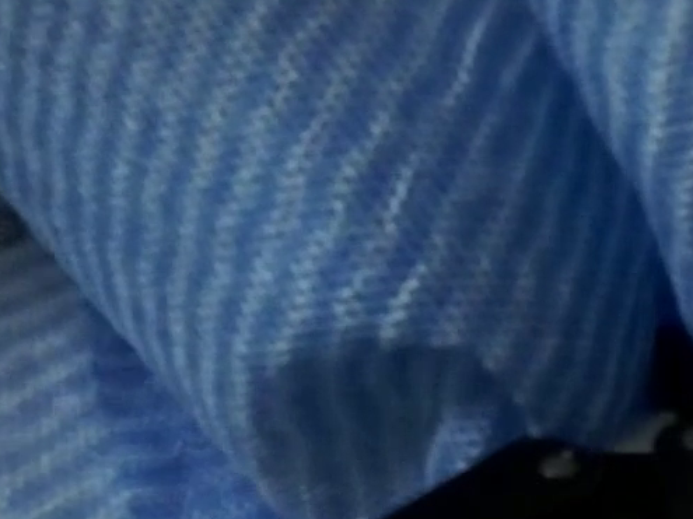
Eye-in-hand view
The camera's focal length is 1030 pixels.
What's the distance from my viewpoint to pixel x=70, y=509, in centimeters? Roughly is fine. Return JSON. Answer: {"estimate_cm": 16}
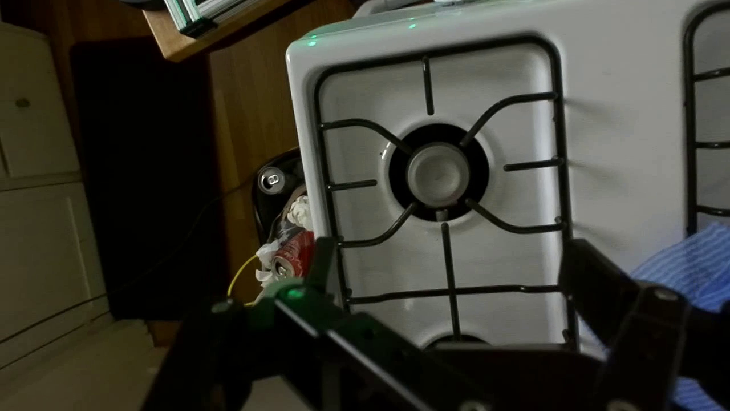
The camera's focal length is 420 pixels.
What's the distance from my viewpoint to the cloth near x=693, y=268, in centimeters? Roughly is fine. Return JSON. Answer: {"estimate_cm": 36}
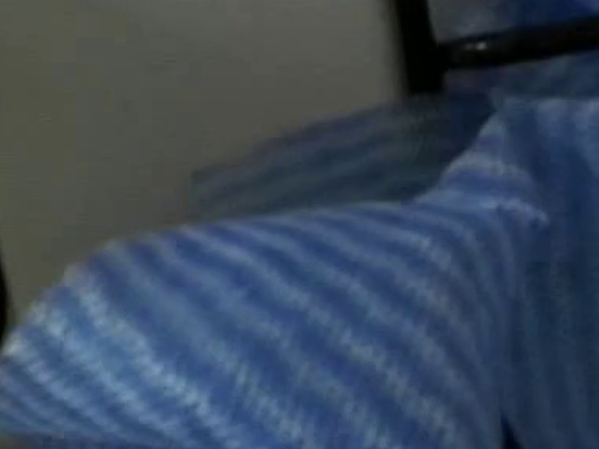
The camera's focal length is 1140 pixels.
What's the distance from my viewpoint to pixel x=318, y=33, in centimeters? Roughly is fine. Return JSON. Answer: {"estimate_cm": 25}
